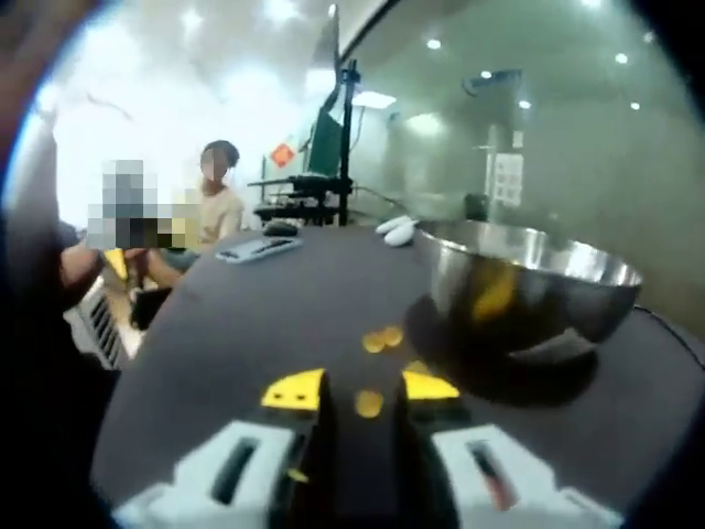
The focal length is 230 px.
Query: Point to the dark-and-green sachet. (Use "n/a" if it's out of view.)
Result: n/a
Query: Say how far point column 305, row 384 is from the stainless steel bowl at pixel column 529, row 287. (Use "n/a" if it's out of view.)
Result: Approximately 10.5 centimetres
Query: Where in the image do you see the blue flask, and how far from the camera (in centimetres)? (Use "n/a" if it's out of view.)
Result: n/a
